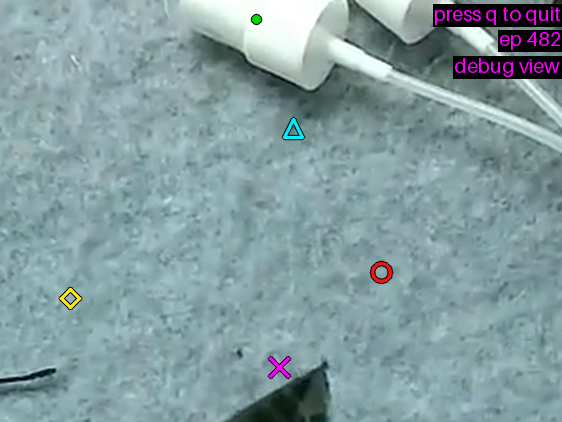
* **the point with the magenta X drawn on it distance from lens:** 18.8cm
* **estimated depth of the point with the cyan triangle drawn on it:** 19.9cm
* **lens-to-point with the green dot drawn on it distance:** 18.7cm
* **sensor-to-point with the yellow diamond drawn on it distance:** 20.5cm
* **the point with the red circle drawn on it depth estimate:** 18.6cm
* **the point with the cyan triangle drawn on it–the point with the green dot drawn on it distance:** 2.8cm
